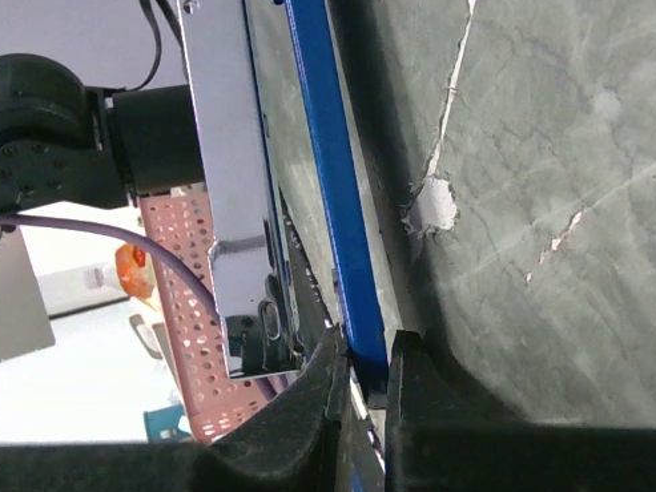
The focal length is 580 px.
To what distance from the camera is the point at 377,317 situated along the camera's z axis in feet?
0.422

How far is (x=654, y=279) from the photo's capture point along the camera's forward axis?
63 mm

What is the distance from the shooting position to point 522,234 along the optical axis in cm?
8.9

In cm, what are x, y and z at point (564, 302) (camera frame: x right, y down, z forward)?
(3.5, 0.8, 8.2)

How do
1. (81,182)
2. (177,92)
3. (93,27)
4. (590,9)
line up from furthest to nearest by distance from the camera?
(93,27), (177,92), (81,182), (590,9)

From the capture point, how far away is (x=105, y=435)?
3.036 metres

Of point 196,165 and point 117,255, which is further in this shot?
point 117,255

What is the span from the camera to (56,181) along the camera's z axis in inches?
13.71

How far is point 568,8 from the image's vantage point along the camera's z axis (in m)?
0.068

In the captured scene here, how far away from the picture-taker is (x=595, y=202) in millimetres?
71

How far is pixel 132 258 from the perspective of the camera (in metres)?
0.896

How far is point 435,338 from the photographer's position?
13.6 centimetres

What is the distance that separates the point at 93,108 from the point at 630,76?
0.365 meters

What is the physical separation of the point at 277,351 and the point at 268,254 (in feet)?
0.078

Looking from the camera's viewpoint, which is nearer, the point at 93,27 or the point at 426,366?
the point at 426,366

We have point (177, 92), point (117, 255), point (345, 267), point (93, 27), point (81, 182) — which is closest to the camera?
point (345, 267)

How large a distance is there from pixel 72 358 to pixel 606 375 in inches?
141.89

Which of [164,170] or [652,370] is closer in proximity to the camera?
[652,370]

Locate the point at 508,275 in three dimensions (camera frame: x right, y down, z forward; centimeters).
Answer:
(3.1, 0.5, 9.6)

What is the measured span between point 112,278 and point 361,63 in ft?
2.902

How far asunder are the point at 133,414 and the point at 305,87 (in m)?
3.237

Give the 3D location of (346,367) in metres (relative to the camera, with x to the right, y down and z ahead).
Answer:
(0.004, 0.023, 0.111)

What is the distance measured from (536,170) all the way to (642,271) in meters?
0.023
